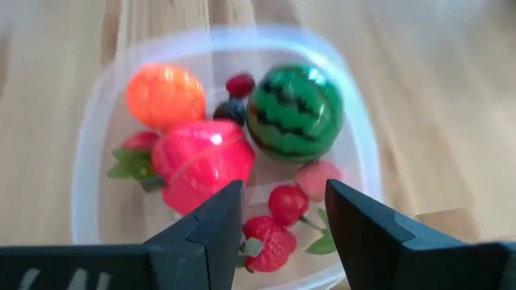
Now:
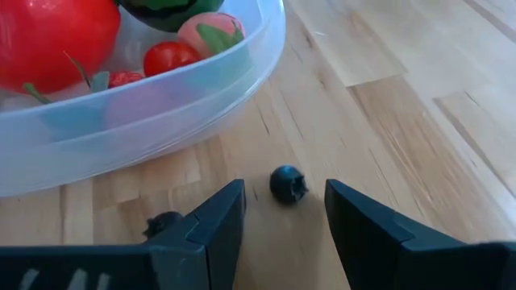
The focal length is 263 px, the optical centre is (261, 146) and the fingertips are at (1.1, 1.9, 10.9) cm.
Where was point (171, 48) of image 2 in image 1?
[290, 194]
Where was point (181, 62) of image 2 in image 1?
[298, 209]
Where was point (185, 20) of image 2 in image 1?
[301, 164]
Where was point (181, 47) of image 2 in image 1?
[297, 193]
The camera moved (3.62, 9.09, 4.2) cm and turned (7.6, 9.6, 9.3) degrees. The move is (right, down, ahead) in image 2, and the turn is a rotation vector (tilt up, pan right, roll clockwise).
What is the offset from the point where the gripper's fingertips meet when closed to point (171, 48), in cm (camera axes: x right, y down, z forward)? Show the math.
In image 1: (290, 194)
Lens distortion: small
Without the rotation = (290, 194) rotated by (-7.6, -9.6, -9.3) degrees = (257, 229)
Disparity in y = 229 − 48 = 181 px
Pixels from centre = 229 − 146 = 83 px
Depth = (focal length × move down − pixels from centre × move ahead) ÷ disparity = (263 × 9.09 − 83 × 4.2) ÷ 181 = (2390.67 − 348.6) ÷ 181 = 2042.07 ÷ 181 = 11.3 cm
Right of the camera = (x − centre x) × depth ÷ focal length = (171 − 261) × 11.3 ÷ 263 = -3.9 cm
Down from the camera = (y − centre y) × depth ÷ focal length = (48 − 146) × 11.3 ÷ 263 = -4.2 cm
From the fingertips = (right, down, depth) − fingertips = (-3.9, -4.2, 11.3) − (1.1, 1.9, 10.9) = (-5.0, -6.1, 0.4) cm
Is that point where the fingertips would close? no
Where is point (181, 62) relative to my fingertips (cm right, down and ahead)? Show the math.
In image 1: (298, 209)
Lens distortion: small
Without the rotation = (298, 209) rotated by (-7.6, -9.6, -9.3) degrees = (267, 243)
Disparity in y = 243 − 62 = 181 px
Pixels from centre = 243 − 146 = 97 px
Depth = (focal length × move down − pixels from centre × move ahead) ÷ disparity = (263 × 9.09 − 97 × 4.2) ÷ 181 = (2390.67 − 407.4) ÷ 181 = 1983.27 ÷ 181 = 11.0 cm
Right of the camera = (x − centre x) × depth ÷ focal length = (181 − 261) × 11.0 ÷ 263 = -3.3 cm
Down from the camera = (y − centre y) × depth ÷ focal length = (62 − 146) × 11.0 ÷ 263 = -3.5 cm
From the fingertips = (right, down, depth) − fingertips = (-3.3, -3.5, 11.0) − (1.1, 1.9, 10.9) = (-4.4, -5.4, 0.1) cm
Is that point where the fingertips would close? no
